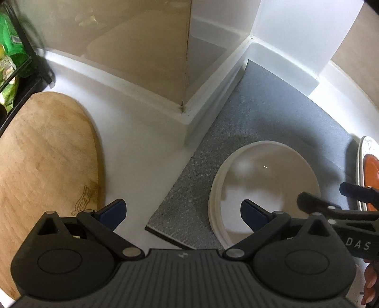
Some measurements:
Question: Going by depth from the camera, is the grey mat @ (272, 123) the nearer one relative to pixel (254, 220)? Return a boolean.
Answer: false

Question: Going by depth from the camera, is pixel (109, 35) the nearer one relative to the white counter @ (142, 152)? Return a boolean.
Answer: true

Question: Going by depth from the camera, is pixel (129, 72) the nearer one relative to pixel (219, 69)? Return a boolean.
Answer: true

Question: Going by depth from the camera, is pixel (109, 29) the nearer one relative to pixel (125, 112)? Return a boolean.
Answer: true

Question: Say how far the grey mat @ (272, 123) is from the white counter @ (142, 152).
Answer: About 17.8 cm apart.

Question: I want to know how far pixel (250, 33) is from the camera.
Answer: Its depth is about 23.4 cm.

